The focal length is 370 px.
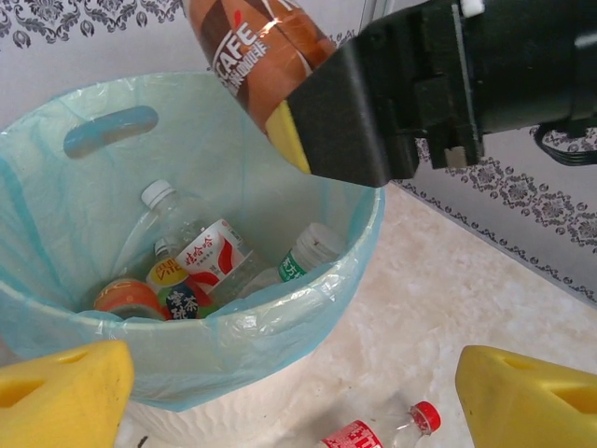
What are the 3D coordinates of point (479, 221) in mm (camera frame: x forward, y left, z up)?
(715, -368, 11)

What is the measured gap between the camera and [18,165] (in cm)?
25.5

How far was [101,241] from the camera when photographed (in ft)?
1.161

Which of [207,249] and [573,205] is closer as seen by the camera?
[207,249]

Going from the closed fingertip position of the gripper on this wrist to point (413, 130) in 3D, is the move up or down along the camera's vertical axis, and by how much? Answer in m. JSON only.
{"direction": "up", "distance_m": 0.072}

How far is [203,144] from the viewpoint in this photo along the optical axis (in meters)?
0.381

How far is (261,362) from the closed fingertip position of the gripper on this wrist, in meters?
0.112

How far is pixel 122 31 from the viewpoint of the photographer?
0.390 meters

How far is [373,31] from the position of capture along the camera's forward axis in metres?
0.133

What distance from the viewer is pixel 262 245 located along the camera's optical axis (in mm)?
419

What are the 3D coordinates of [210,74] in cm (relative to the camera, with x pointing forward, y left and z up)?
(33.7, 7.5, 14.1)

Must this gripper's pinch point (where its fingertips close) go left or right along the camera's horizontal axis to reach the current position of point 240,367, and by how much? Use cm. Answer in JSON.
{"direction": "left", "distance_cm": 2.8}

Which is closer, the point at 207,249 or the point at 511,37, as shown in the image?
the point at 511,37

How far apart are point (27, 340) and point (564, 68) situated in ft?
0.827

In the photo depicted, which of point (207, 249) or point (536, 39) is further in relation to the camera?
point (207, 249)

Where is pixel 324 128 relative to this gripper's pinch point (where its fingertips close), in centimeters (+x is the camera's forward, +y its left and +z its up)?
(6.3, -1.3, 7.6)

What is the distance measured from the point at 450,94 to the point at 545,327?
0.548 m

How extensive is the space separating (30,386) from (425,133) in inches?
5.70

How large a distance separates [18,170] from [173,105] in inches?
5.74

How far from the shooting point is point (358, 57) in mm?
138

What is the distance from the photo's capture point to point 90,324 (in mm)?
158

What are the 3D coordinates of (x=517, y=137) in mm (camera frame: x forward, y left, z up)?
(597, -369, 147)

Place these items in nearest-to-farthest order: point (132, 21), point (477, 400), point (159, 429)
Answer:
point (477, 400) < point (159, 429) < point (132, 21)

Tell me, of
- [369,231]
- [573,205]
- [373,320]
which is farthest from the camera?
[573,205]

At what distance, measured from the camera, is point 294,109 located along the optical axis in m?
0.160

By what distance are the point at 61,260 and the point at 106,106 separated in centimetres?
13.7

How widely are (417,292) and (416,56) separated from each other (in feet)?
1.563
